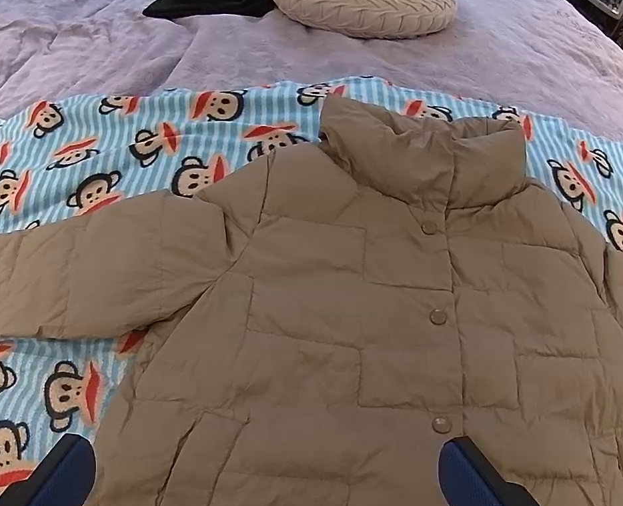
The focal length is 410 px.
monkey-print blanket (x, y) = 7,385
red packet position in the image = not in frame
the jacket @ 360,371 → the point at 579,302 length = 9.9 inches
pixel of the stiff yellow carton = not in the image
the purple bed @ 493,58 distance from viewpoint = 26.1 inches
